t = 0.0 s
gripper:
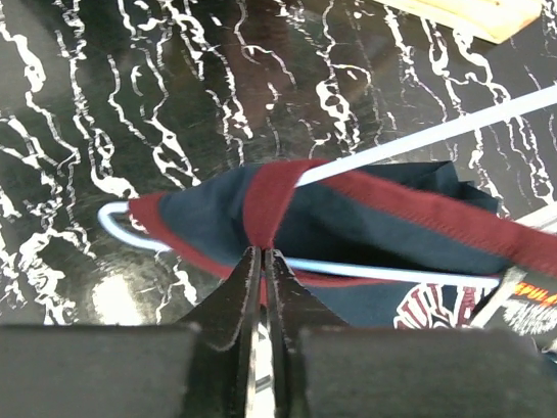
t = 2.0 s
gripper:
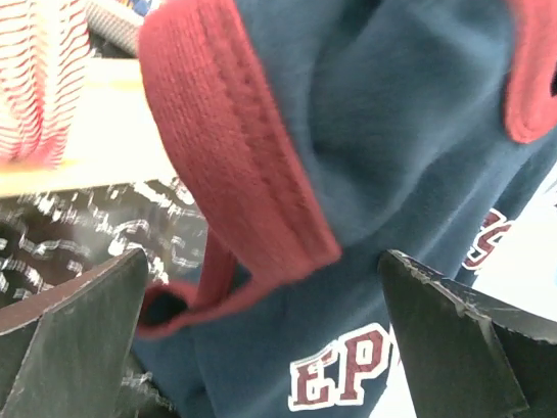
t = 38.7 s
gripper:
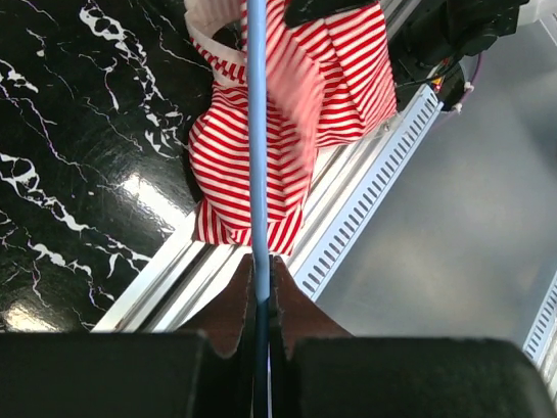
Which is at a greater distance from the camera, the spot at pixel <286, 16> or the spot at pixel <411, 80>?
The spot at pixel <411, 80>
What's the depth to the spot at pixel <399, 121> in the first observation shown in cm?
40.1 cm
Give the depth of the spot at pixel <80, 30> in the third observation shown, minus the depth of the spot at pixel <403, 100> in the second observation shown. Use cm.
25.1 cm
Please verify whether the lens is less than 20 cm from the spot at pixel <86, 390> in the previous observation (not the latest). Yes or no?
Yes
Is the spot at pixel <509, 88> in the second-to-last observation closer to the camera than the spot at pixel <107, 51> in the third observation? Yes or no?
Yes
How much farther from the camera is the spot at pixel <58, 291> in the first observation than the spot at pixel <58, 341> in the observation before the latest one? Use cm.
23.5 cm
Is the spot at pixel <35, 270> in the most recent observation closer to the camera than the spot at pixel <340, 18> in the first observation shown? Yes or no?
Yes
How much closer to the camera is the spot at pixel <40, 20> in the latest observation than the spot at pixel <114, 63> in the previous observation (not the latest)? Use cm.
38.6 cm
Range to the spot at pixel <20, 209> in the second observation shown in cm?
47.1 cm
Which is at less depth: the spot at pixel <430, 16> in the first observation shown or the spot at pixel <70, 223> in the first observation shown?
The spot at pixel <70, 223> in the first observation shown
